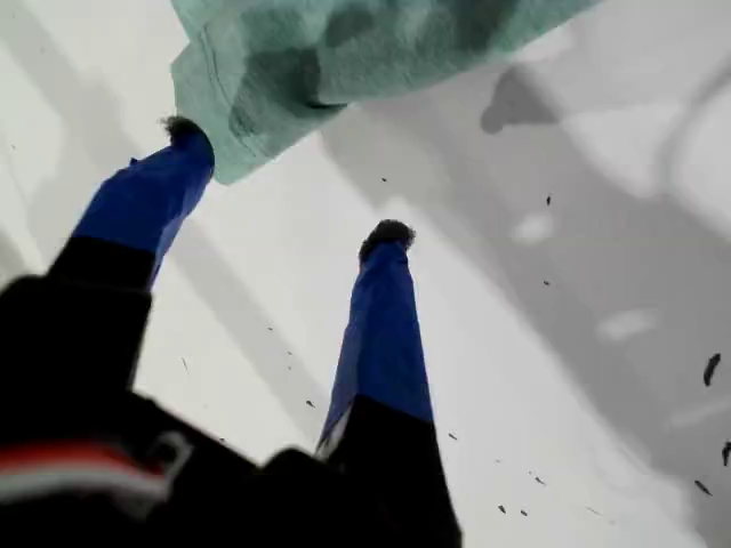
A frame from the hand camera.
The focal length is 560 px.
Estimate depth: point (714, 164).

Estimated at 12 cm.

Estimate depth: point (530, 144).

Estimated at 14 cm.

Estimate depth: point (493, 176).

Estimated at 15 cm.

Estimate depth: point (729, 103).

Estimated at 12 cm.

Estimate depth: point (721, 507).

Estimated at 17 cm.

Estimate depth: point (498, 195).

Estimated at 15 cm.

